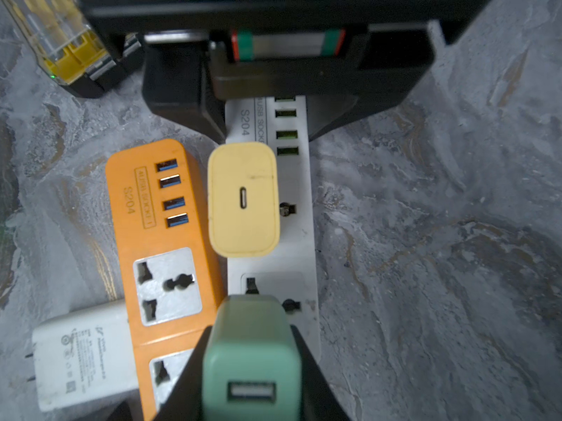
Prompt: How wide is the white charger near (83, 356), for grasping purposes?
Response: 5.5 cm

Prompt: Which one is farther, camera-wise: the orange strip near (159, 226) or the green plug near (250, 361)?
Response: the orange strip

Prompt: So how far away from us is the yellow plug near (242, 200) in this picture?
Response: 9.3 cm

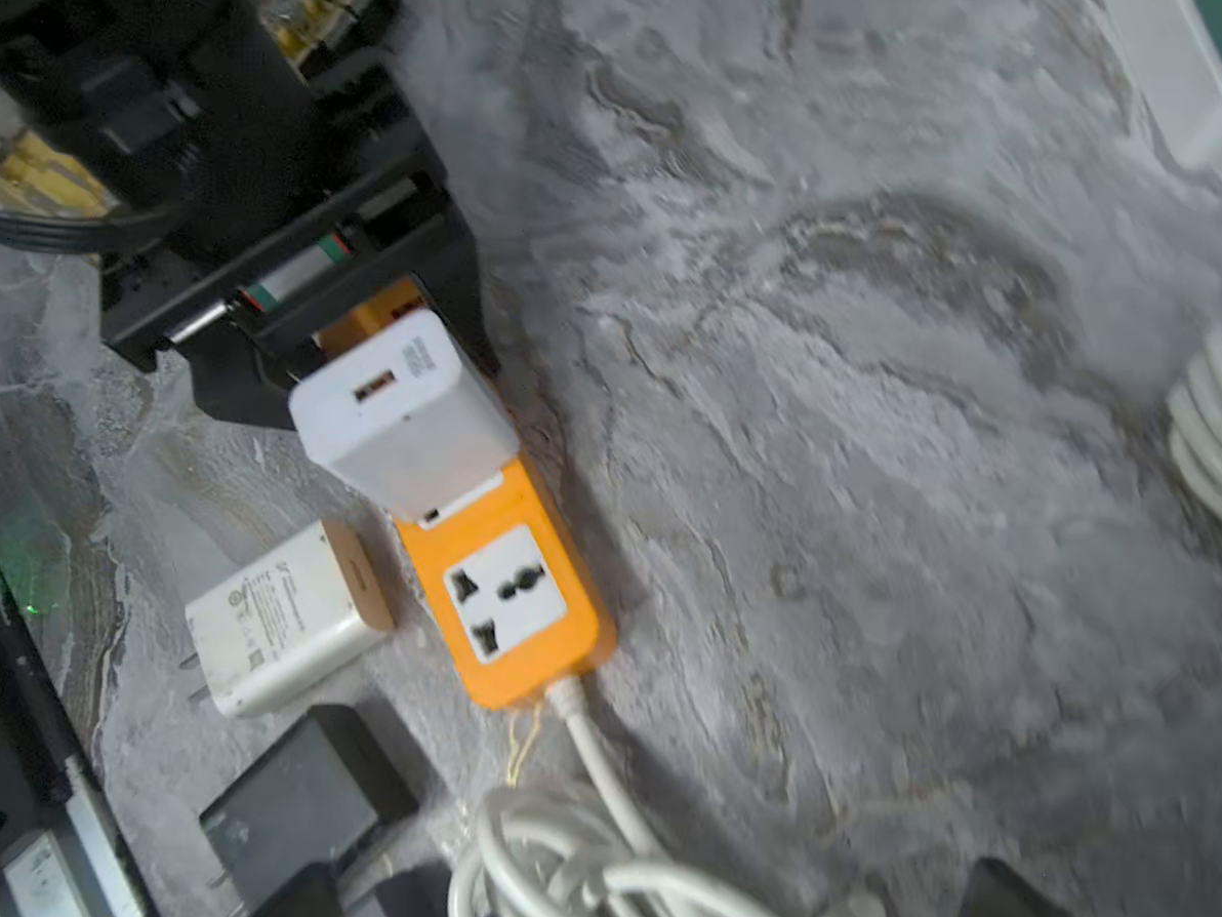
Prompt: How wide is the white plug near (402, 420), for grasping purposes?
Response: 4.9 cm

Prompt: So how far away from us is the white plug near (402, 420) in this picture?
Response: 19.3 cm

